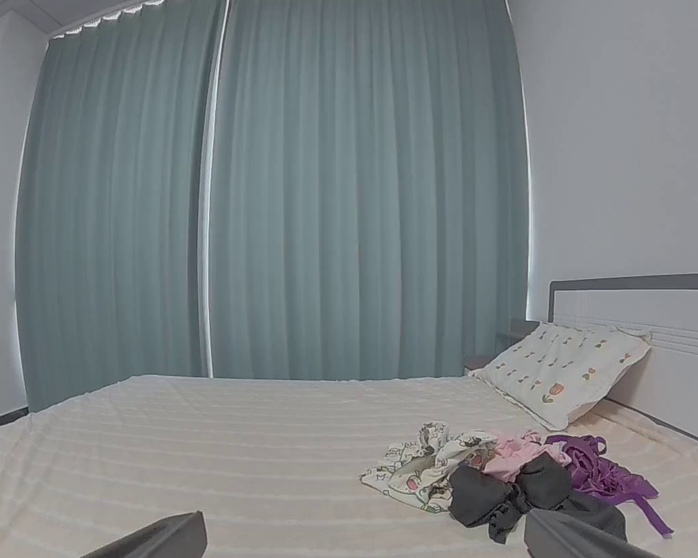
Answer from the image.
1. What's the camera depth reading for the spot at pixel column 244, row 160 in feet? No need to be exact.
6 feet.
2. What's the depth of the spot at pixel column 204, row 128 in this frame in feet? No need to be exact.
6 feet.
3. Is the distance from the camera to the spot at pixel column 191, row 126 smaller than the distance from the camera to the spot at pixel column 629, row 444? (Y/N)
N.
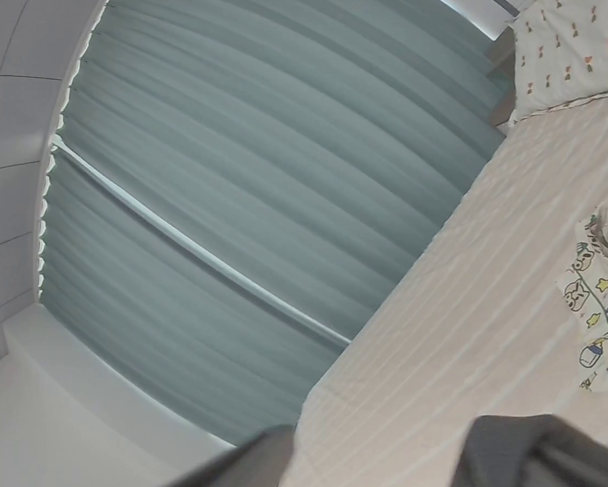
4. What's the camera depth reading for the spot at pixel column 340, row 322 in feet? No need to be exact.
5 feet.
5. What's the depth of the spot at pixel column 419, row 223 in this frame in feet? No need to be exact.
4 feet.
6. Is the distance from the camera to the spot at pixel column 224, row 90 smaller than the distance from the camera to the spot at pixel column 579, row 281? (Y/N)
N.
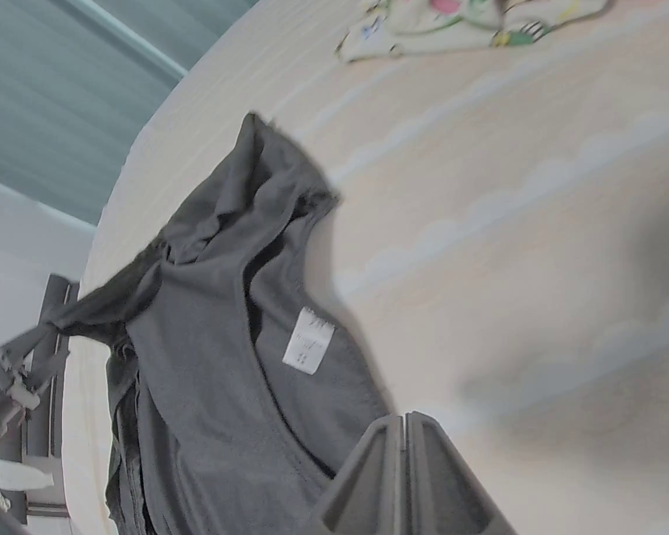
7. Is the distance from the camera to the spot at pixel column 375, row 342 smaller than the distance from the camera to the spot at pixel column 279, row 233? (Y/N)
Y.
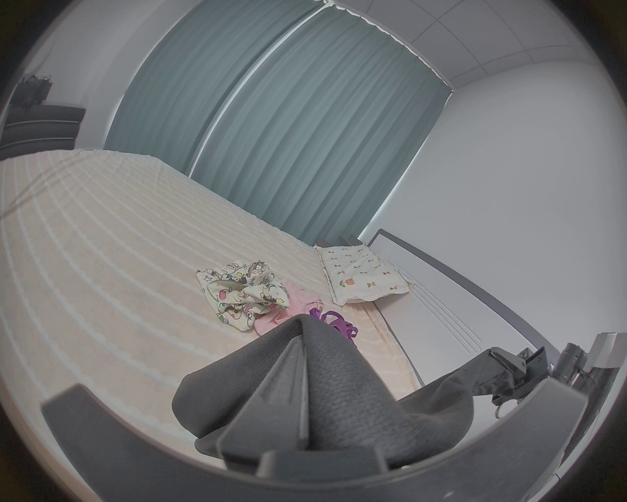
8. Is the distance from the camera to the spot at pixel column 280, row 197 smaller than the distance from the camera to the spot at pixel column 388, row 253? (Y/N)
N.
